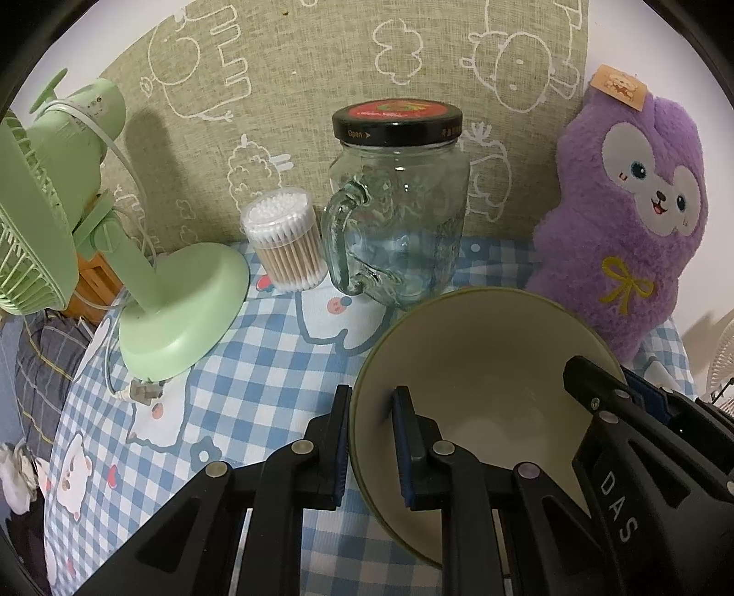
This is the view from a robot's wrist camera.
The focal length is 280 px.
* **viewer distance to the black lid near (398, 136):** 10.8 cm
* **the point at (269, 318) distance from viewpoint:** 22.1 cm
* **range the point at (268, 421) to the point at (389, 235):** 14.1 cm
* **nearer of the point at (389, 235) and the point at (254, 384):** The point at (389, 235)
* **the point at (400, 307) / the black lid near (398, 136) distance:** 12.9 cm
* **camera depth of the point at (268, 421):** 17.1 cm
